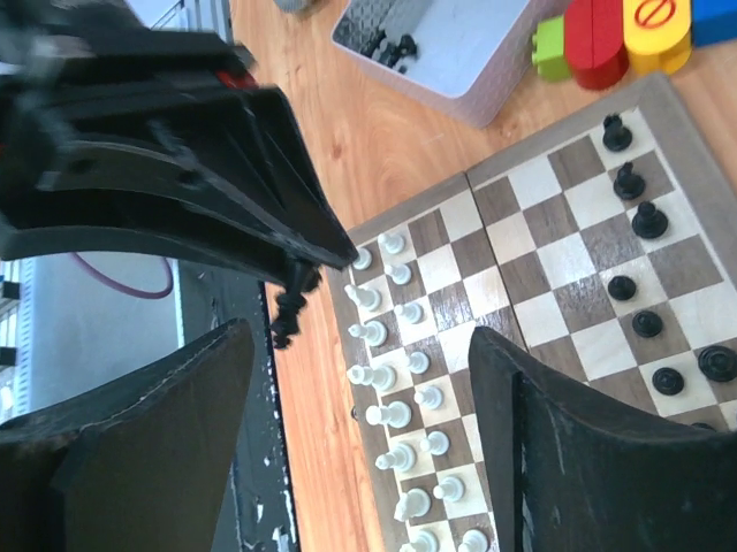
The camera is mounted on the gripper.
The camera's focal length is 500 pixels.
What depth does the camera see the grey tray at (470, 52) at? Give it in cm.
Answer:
42.4
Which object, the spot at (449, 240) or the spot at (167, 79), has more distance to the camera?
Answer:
spot at (449, 240)
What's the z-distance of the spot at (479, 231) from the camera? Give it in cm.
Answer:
36.0
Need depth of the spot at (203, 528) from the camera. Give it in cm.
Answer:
10.8
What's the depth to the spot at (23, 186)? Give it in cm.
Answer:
15.3
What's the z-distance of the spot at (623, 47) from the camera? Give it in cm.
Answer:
32.7
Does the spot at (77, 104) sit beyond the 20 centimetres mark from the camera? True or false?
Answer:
False
